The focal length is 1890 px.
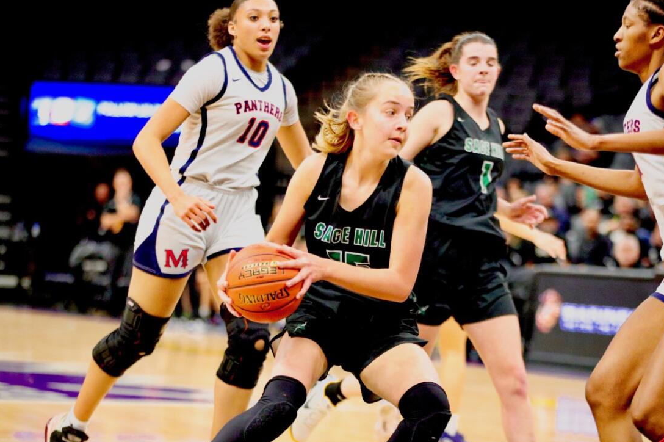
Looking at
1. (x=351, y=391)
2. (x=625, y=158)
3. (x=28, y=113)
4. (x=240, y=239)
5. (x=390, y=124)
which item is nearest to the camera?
(x=390, y=124)

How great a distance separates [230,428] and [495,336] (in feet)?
9.09

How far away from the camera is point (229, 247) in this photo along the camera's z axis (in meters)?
8.12

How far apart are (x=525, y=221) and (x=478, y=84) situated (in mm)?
824

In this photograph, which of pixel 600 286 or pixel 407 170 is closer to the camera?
pixel 407 170

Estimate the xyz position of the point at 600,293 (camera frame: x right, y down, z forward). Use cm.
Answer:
(256, 70, 1803)

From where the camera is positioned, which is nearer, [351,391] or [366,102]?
[366,102]

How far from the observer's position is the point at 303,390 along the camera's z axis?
6403 millimetres

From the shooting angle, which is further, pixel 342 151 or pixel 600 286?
pixel 600 286

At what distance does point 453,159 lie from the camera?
356 inches

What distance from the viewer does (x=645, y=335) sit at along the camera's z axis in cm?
680

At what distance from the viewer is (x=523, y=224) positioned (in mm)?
9783

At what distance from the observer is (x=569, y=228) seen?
21.0m

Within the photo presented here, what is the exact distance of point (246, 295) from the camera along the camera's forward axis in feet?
20.5

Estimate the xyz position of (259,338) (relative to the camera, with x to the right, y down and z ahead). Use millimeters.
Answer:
(-299, 485, 7795)

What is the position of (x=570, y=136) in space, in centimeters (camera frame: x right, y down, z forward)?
(82, -29, 649)

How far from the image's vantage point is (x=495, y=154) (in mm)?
9237

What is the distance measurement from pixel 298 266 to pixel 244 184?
2321 millimetres

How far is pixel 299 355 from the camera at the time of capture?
259 inches

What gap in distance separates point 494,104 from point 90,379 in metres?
19.7

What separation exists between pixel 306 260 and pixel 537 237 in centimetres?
382

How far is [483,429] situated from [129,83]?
16671mm

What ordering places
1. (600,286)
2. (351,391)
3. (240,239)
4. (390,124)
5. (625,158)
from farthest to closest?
(625,158), (600,286), (351,391), (240,239), (390,124)
